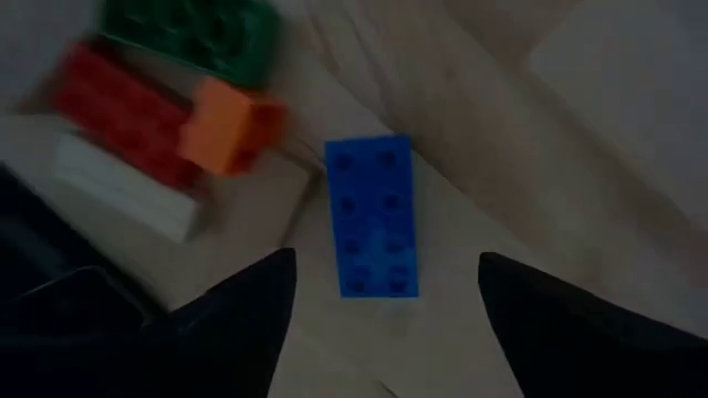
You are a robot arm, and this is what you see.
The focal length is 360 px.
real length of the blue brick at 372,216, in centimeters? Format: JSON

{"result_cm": 6.5}

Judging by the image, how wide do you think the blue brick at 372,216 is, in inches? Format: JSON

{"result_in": 1.3}

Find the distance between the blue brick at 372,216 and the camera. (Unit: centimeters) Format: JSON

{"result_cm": 14.2}

